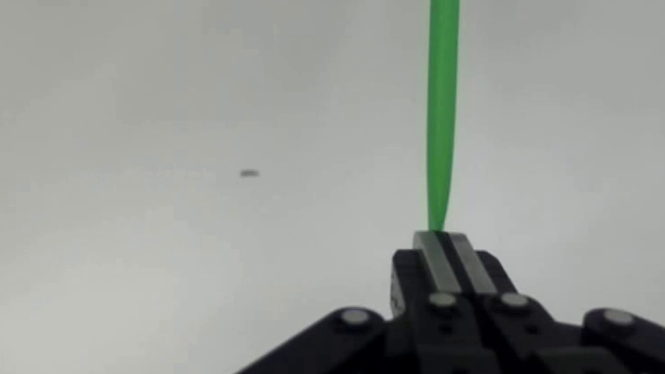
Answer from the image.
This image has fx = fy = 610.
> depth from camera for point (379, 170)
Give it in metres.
About 0.246 m
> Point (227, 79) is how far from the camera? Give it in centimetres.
About 22.3 cm
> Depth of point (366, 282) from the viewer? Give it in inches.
About 10.9 in
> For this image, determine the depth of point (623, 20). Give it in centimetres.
About 21.9 cm
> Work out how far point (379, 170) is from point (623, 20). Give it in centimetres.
About 10.2 cm
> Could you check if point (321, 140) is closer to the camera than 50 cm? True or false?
True
